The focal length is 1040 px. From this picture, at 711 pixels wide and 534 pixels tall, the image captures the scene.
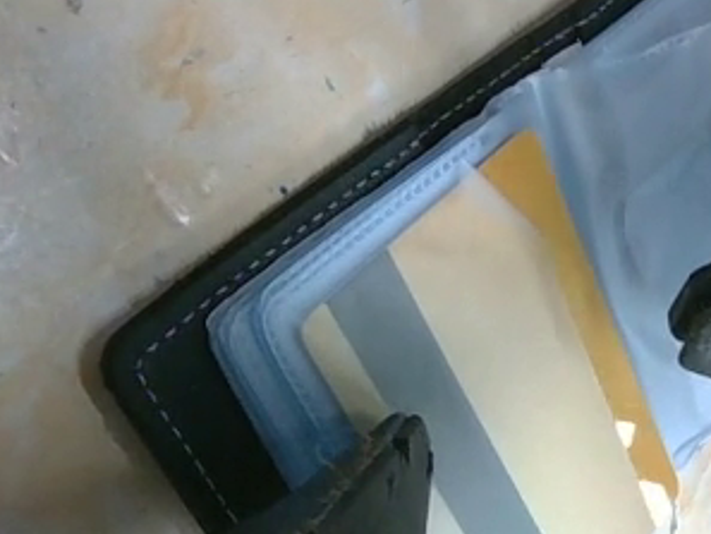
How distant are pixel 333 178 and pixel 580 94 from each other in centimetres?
5.0

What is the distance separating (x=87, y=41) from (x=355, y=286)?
4.6cm

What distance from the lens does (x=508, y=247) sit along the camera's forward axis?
0.550ft

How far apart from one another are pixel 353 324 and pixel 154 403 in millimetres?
30

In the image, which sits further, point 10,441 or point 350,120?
point 350,120

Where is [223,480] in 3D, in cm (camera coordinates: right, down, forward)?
(-1.6, 2.7, 13.9)

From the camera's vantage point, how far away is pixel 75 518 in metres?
0.133

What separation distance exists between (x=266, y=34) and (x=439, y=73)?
1.27 inches

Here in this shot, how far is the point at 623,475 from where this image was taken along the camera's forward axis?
19.0 centimetres

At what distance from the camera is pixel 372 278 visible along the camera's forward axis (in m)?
0.151

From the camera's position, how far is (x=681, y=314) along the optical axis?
16.9cm

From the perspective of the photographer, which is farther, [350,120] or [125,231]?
[350,120]

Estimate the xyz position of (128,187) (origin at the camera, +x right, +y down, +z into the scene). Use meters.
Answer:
(-0.026, -0.009, 0.133)

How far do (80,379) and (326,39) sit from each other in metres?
0.056

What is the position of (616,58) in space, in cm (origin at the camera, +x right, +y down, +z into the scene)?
(4.6, -3.7, 18.1)

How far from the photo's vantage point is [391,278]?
0.503 ft

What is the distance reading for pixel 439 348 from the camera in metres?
0.160

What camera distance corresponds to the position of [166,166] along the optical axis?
137mm

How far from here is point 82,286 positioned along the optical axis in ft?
0.430

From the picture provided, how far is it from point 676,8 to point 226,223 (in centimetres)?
10.7
